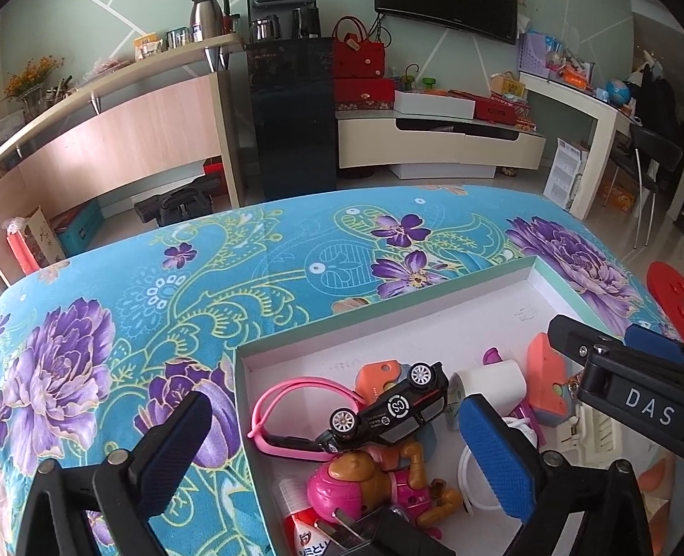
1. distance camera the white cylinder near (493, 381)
Roughly 14.7 cm from the viewpoint.
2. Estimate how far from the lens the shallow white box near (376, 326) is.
Around 22.4 cm.
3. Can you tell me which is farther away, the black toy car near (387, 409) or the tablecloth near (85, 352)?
the tablecloth
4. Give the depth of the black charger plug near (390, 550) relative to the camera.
Its depth is about 7.8 cm.
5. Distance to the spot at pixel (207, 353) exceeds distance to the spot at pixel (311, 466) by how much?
6.6 cm.
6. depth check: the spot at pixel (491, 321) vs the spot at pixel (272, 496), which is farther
The spot at pixel (491, 321), I'd say.
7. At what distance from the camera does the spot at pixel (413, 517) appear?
Looks like 10.8 cm.
